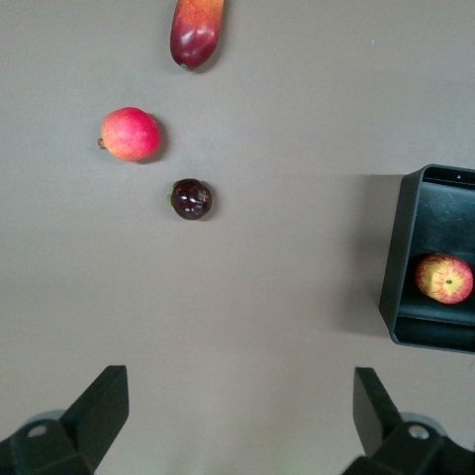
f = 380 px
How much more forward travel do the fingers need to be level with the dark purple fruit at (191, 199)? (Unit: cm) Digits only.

39.2

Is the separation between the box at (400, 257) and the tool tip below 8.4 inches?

no

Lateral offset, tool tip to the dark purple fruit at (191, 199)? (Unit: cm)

9.4 left

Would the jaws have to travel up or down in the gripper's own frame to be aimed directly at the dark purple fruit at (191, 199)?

up

